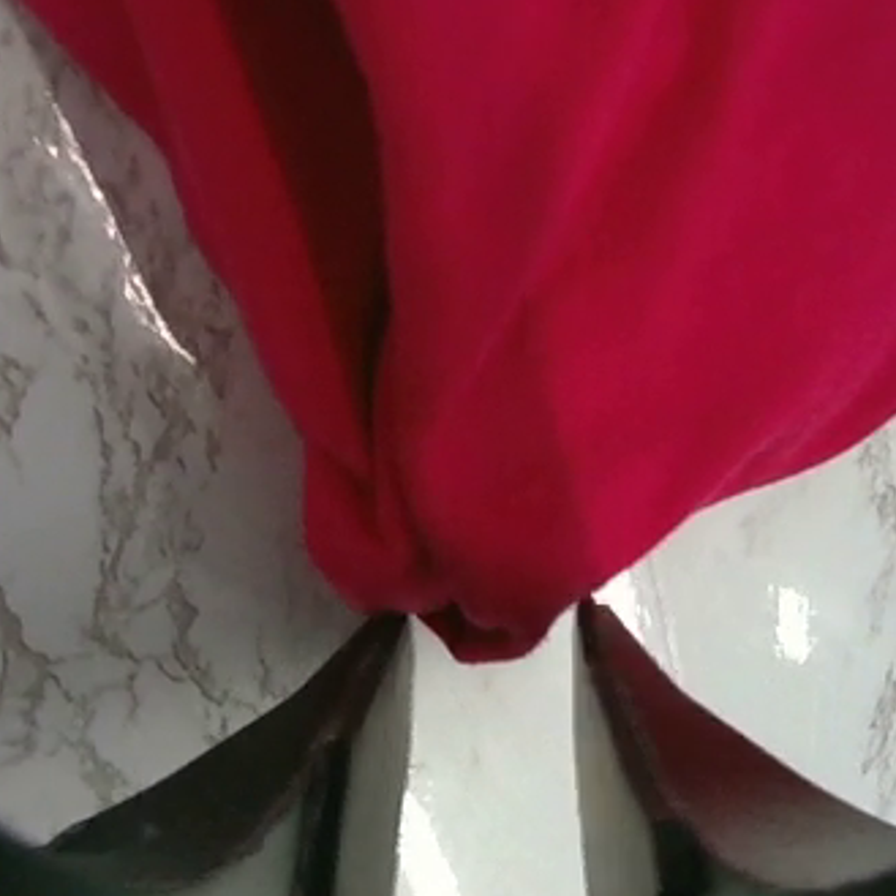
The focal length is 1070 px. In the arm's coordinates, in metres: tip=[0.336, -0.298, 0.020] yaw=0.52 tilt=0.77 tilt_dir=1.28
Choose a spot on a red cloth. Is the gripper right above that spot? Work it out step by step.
Red cloth: pixel (605, 167)
Going straight down, the gripper lands at: (485, 633)
Error right in the image: about 0.000 m
Error up in the image: about 0.064 m
Image right, in the arm's axes = (cos(yaw), sin(yaw)) = (cos(0.52), sin(0.52)) = (0.868, 0.497)
Image up, in the arm's axes = (-sin(yaw), cos(yaw)) = (-0.497, 0.868)
Move = error right * image right + error up * image up = 0.000 * (0.868, 0.497) + 0.064 * (-0.497, 0.868) = (-0.032, 0.056) m
Target = tip + move = (0.336, -0.298) + (-0.032, 0.056) = (0.304, -0.242) m
Length of the move = sqrt((-0.032)^2 + 0.056^2) = 0.064 m
Lined up (within 0.02 m)? 0.064 >= 0.02, so no
